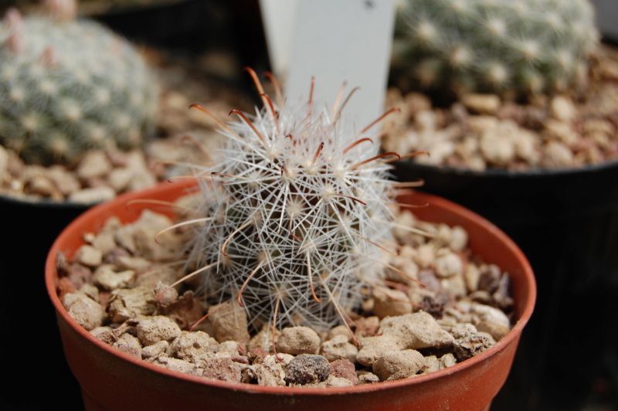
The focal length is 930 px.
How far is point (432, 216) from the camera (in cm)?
16.7
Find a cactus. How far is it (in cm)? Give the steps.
Pixel: (293, 215)
Endpoints: (276, 324), (311, 101)
Span in pixels = √((311 − 276)² + (324 − 101)²) = 226 px
True span ≈ 3.3 cm
Distance = focal length × true span / span in pixels = 930 × 3.3 / 226 = 13.6 cm
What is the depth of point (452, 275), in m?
0.16
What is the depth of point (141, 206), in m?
0.17
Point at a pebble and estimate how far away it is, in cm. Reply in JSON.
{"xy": [398, 365], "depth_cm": 12.7}
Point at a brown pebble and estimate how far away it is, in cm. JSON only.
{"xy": [307, 369], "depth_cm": 12.4}
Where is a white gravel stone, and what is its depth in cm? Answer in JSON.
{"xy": [156, 329], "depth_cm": 13.2}
